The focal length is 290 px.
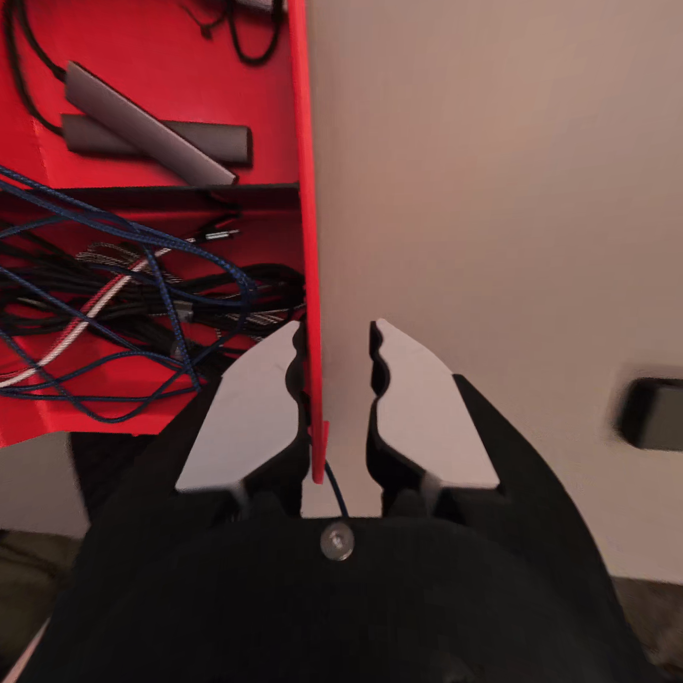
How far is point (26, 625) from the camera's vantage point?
31.7 cm

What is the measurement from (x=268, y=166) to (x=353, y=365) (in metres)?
0.15

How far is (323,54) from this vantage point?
0.566ft

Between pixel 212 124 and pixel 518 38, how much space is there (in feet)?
0.61

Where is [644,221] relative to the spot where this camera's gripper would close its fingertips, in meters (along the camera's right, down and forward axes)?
(0.198, -0.070, 0.041)

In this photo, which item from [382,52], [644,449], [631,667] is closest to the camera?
[631,667]

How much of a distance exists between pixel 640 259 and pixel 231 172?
0.902 ft

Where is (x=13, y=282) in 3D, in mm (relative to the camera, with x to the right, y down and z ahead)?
(-183, -33, 160)

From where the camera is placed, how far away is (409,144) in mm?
183

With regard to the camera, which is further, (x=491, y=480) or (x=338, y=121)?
(x=338, y=121)

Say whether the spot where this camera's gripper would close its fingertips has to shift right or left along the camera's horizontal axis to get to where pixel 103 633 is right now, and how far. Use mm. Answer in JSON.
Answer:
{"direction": "left", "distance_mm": 32}

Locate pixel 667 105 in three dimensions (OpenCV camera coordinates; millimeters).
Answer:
(191, -139, 168)

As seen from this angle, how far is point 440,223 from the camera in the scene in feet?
0.64

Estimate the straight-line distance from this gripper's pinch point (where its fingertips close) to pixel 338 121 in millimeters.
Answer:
138

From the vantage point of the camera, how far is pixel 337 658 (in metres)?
0.04

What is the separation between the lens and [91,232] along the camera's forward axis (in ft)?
0.65

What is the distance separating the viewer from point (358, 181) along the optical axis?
0.630 ft

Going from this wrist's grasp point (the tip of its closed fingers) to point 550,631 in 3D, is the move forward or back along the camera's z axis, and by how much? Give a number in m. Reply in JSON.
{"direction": "back", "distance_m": 0.104}

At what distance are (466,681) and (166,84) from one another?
0.28 metres

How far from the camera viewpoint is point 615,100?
6.65 inches

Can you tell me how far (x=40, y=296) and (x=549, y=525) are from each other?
0.26 metres

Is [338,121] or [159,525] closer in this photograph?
[159,525]

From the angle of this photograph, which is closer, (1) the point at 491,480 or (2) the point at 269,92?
(1) the point at 491,480

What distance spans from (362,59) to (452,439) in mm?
219

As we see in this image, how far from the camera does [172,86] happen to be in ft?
0.59

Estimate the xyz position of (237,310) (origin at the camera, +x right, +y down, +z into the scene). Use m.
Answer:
(-0.072, -0.022, 0.197)

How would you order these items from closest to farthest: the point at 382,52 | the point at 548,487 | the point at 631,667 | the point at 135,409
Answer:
the point at 631,667, the point at 548,487, the point at 382,52, the point at 135,409
